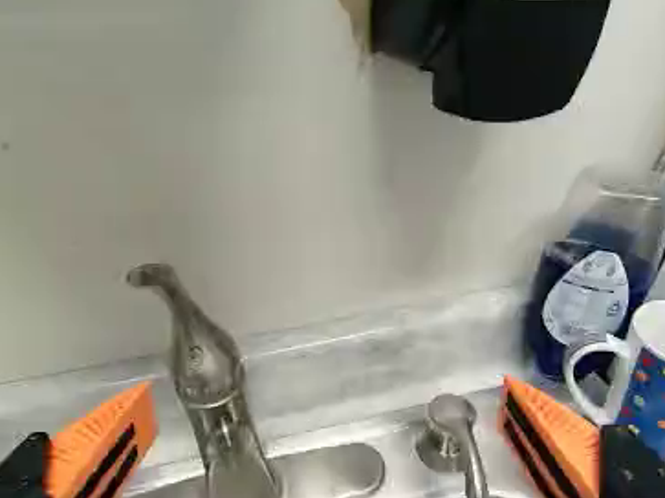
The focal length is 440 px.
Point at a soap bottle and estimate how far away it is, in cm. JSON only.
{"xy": [605, 248], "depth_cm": 36.1}
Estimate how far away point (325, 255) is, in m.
0.391
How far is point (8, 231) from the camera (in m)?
0.308
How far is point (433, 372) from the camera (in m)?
0.479
